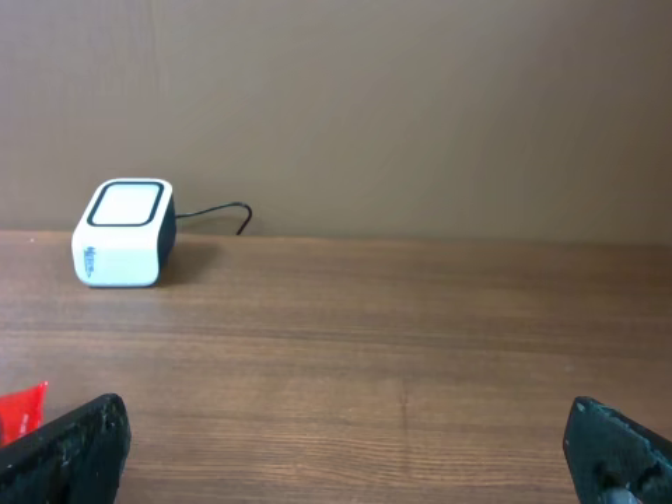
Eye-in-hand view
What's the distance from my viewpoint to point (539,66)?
Estimated at 21.0in.
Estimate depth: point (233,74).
I'd estimate 21.6in.
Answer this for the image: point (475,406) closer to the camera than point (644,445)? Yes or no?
no
